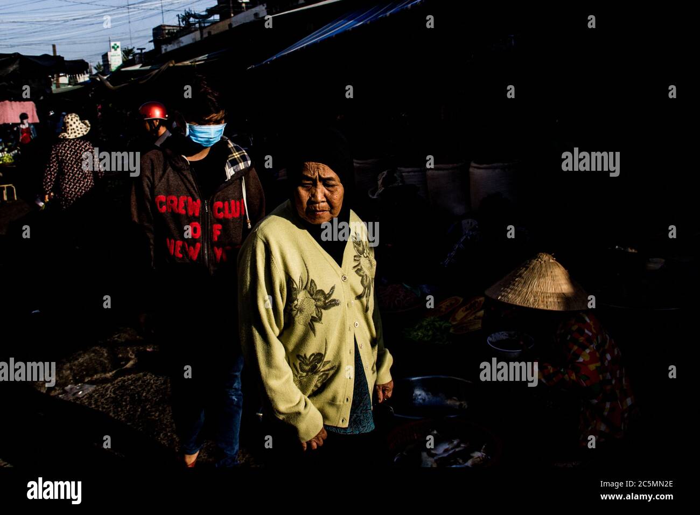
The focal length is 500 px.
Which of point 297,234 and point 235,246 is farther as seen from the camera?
point 235,246

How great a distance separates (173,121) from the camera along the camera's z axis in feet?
22.0

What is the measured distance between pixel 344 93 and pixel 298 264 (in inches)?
296

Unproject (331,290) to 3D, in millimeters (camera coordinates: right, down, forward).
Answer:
(-80, 140, 2139)

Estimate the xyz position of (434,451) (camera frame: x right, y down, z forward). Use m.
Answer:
(0.57, 1.30, 3.35)

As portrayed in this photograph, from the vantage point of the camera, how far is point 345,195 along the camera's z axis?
2.24 metres

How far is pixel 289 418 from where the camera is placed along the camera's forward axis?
6.73 feet

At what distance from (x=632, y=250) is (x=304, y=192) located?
12.7 ft

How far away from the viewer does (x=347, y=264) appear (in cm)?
224

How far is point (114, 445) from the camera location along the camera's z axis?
155 inches

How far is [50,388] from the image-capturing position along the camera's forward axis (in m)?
4.96

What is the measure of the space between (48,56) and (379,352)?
14779mm

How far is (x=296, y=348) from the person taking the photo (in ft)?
7.02

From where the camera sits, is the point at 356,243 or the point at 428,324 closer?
the point at 356,243

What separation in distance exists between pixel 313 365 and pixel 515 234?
412cm

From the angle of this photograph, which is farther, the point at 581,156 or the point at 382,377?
the point at 581,156

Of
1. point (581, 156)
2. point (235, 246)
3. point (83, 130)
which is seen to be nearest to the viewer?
point (235, 246)

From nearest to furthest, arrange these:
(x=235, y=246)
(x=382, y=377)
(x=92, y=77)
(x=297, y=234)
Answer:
(x=297, y=234) → (x=382, y=377) → (x=235, y=246) → (x=92, y=77)

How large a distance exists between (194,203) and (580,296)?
243 centimetres

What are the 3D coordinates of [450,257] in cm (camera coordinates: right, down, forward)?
(122, 0, 604)

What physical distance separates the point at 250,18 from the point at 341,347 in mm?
32779

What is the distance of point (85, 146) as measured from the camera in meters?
7.03

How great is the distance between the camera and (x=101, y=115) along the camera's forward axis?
1942 cm
